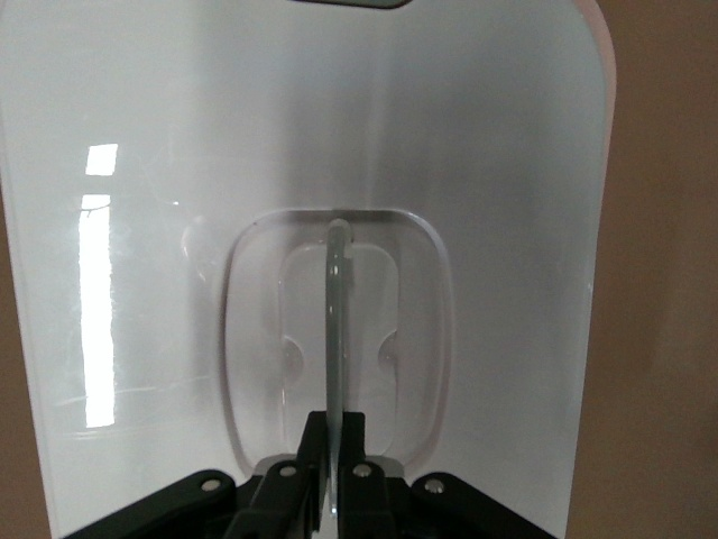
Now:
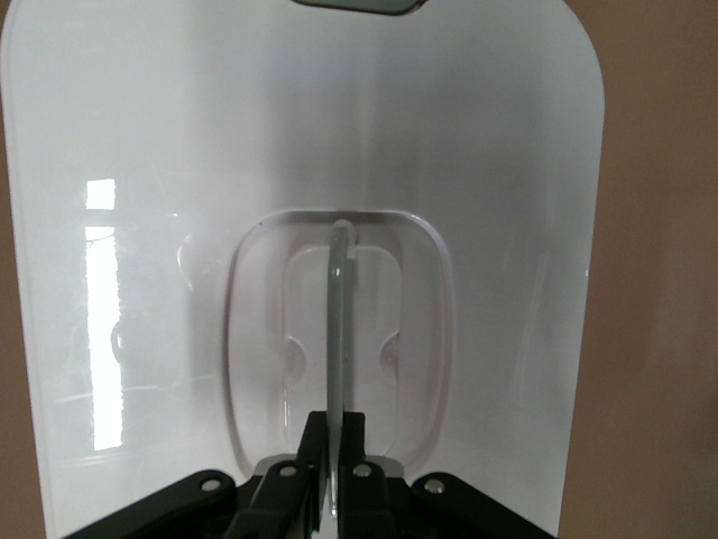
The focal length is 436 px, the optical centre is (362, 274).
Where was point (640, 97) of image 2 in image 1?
[656, 91]
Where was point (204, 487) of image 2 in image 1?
on the gripper
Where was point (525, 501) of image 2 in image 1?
[535, 484]
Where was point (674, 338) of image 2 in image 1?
[682, 337]
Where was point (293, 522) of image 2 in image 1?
on the gripper
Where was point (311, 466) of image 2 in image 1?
on the gripper
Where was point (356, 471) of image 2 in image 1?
on the gripper
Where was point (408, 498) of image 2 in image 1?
on the gripper
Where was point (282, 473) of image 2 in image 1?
on the gripper
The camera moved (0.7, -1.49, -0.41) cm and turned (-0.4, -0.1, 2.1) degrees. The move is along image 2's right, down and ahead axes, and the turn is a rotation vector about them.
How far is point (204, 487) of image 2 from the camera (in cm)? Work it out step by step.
Same point in image 1: it moves with the camera, so can't triangulate
Depth by eye: about 10.8 cm
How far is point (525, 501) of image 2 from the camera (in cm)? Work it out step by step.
Same point in image 1: (535, 484)
Lens distortion: small
Corrected for the turn = (535, 484) rotated by (0.4, 0.1, -2.1) degrees = (543, 474)
Parallax in y = 474 - 501 = -27 px
Pixels from centre = 474 - 274 = 200 px
Depth = (focal length * move down - pixels from centre * move ahead) / parallax = (436 * (-1.49) - 200 * (-0.41)) / (-27) = (-649.64 - (-82)) / (-27) = -567.64 / (-27) = 21.0 cm
